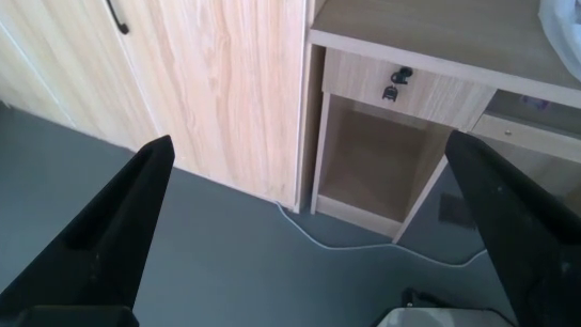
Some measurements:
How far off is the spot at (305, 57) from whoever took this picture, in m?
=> 0.671 m or so.
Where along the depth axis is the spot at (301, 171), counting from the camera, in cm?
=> I'd estimate 96.0 cm.
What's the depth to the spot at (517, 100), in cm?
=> About 64.3 cm from the camera.
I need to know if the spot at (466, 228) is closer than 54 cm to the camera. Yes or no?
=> No.
